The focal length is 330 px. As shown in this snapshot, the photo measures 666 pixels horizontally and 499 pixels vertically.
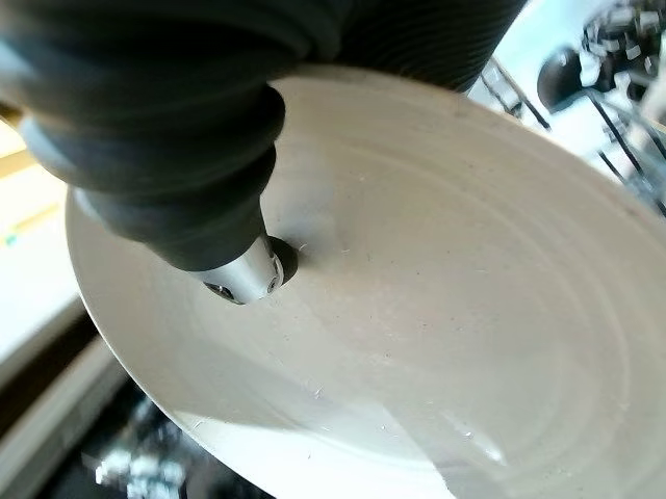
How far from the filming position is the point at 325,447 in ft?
0.504

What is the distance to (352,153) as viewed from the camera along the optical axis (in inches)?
3.16

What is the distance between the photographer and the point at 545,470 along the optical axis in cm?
10.3

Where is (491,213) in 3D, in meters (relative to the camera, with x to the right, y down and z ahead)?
(0.039, -0.011, 0.075)

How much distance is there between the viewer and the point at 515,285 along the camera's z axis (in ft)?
0.285

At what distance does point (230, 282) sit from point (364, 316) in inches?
2.38

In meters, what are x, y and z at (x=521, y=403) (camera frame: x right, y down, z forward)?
(0.063, 0.044, 0.103)

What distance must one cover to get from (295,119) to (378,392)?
0.374ft

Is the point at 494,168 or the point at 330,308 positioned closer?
the point at 494,168

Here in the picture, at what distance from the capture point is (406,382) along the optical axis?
0.131 m

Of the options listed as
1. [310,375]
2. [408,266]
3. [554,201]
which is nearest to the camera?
[554,201]

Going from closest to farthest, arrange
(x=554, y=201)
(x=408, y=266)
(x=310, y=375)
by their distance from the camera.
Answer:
(x=554, y=201), (x=408, y=266), (x=310, y=375)

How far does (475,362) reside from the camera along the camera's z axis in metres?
0.110

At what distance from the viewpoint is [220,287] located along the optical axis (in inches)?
3.48

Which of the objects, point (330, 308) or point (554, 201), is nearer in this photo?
point (554, 201)

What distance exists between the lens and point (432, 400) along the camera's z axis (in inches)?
4.99

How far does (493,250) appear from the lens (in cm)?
8.3

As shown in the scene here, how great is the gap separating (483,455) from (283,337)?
0.288 ft

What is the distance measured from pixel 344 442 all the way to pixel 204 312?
3.43 inches

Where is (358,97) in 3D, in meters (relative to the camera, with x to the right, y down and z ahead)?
(0.007, -0.032, 0.063)

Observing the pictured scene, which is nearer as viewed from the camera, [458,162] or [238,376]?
[458,162]

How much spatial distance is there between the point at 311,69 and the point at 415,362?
0.104 meters

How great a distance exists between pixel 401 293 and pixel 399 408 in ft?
0.181
